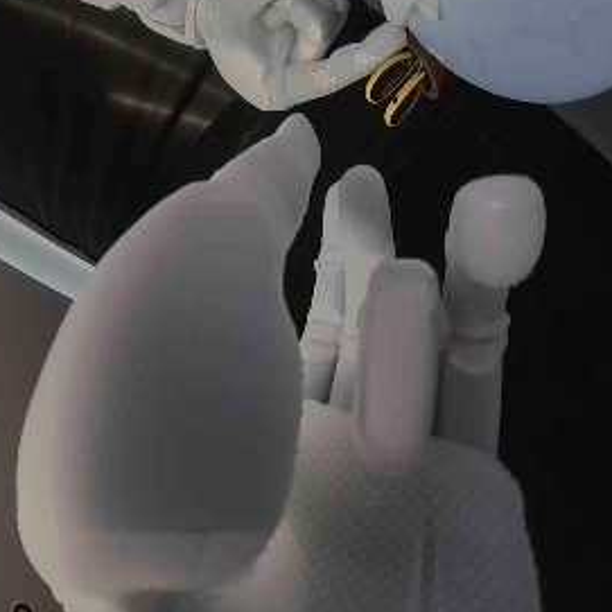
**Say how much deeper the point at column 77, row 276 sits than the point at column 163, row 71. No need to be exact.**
Relative to the camera, the point at column 77, row 276 is deeper than the point at column 163, row 71 by 406 mm.

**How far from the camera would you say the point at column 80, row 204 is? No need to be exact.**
Seen from the camera, the point at column 80, row 204 lies at a depth of 1202 mm.

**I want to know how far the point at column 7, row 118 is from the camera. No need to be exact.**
The point at column 7, row 118 has a depth from the camera of 785 mm.

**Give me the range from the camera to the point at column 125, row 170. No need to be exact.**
In this image, the depth of the point at column 125, row 170 is roughly 1164 mm.

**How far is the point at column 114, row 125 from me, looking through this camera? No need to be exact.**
From where the picture was taken, the point at column 114, row 125 is about 1007 mm away.

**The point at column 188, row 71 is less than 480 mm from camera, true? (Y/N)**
N

